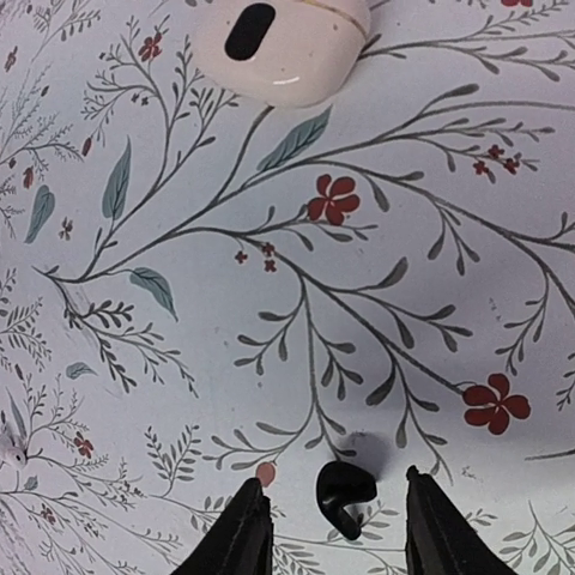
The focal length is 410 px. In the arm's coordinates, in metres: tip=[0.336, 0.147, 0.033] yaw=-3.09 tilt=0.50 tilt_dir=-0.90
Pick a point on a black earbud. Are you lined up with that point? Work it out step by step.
Black earbud: at (345, 484)
Going straight down, the gripper lands at: (363, 451)
Error right in the image ≈ -0.005 m
Error up in the image ≈ -0.010 m
Image right, in the arm's axes = (cos(yaw), sin(yaw)) = (cos(-3.09), sin(-3.09)) = (-0.999, -0.052)
Image up, in the arm's axes = (-sin(yaw), cos(yaw)) = (0.052, -0.999)
Move = error right × image right + error up × image up = -0.005 × (-0.999, -0.052) + (-0.010) × (0.052, -0.999) = (0.004, 0.010) m
New position = tip + move = (0.336, 0.147) + (0.004, 0.010) = (0.340, 0.157) m
Length of the move = √(0.004² + 0.010²) = 0.011 m
Lined up (within 0.02 m)? 0.011 < 0.02, so yes
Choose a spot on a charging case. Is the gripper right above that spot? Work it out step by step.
Charging case: at (280, 53)
Going straight down, the gripper lands at: (363, 451)
Error right in the image ≈ -0.014 m
Error up in the image ≈ 0.115 m
Image right, in the arm's axes = (cos(yaw), sin(yaw)) = (cos(-3.09), sin(-3.09)) = (-0.999, -0.052)
Image up, in the arm's axes = (-sin(yaw), cos(yaw)) = (0.052, -0.999)
Move = error right × image right + error up × image up = -0.014 × (-0.999, -0.052) + 0.115 × (0.052, -0.999) = (0.020, -0.114) m
New position = tip + move = (0.336, 0.147) + (0.020, -0.114) = (0.356, 0.033) m
Length of the move = √(0.020² + (-0.114)²) = 0.116 m
Lined up (within 0.02 m)? 0.116 ≥ 0.02, so no
